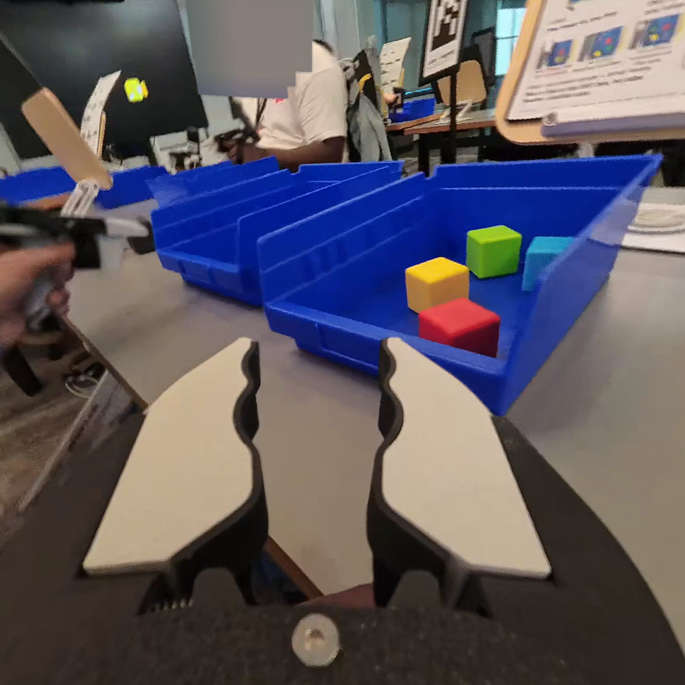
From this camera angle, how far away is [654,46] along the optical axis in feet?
1.295

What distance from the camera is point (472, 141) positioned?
104.57 inches

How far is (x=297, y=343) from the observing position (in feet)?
1.170

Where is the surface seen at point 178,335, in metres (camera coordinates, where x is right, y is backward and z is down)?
(-0.181, -0.418, -0.006)

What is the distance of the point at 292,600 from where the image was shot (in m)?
0.186

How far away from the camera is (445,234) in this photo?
50.4 cm

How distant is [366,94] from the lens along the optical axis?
1.448 m

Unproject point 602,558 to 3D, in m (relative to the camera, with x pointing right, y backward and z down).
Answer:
(0.042, -0.063, 0.035)

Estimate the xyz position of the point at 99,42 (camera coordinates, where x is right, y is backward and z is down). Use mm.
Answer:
(-1942, -3173, -2365)

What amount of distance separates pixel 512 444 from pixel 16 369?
213.4 cm

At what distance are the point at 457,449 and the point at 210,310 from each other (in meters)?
0.428

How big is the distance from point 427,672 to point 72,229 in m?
0.447

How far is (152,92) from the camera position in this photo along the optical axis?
3.519 meters

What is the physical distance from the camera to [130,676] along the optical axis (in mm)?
41

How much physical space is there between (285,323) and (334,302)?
0.265 feet

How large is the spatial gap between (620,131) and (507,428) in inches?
17.61

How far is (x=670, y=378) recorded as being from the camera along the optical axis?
0.877 ft
